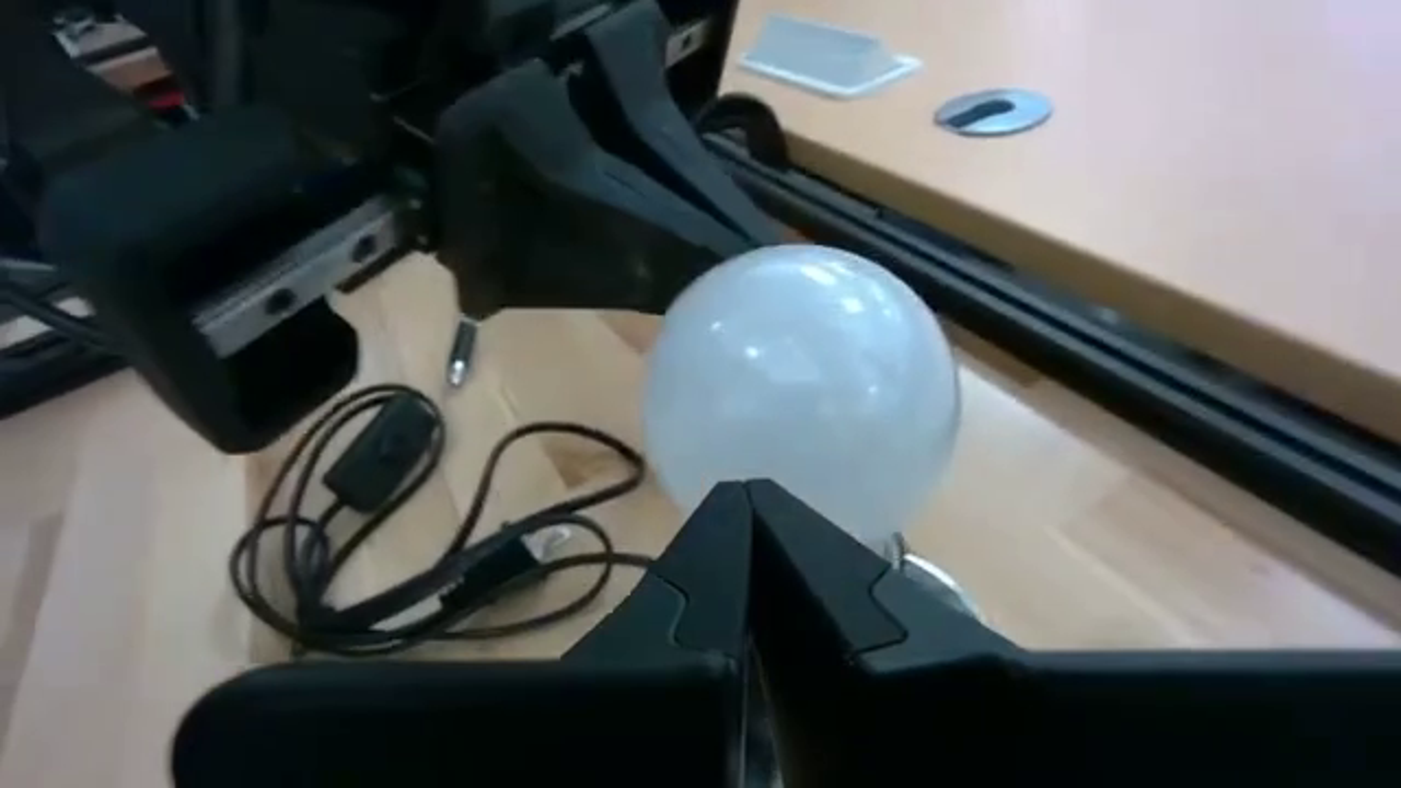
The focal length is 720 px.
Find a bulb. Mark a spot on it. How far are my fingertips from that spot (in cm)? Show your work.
Where the fingertips would meet: at (768, 514), depth ≈ 10.9 cm
Bulb: at (800, 397), depth ≈ 12.4 cm
Forward = object depth - fingertip depth = 12.4 - 10.9 = 1.5 cm
Right of the fingertips ≈ 0.7 cm
Down from the fingertips ≈ -1.8 cm
Straight-line distance = √(forward² + right² + down²) = √(1.5² + 0.7² + (-1.8)²) = 2.4 cm
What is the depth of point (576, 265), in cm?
16.6
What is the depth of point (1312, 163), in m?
0.372
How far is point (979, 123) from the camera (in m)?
0.479
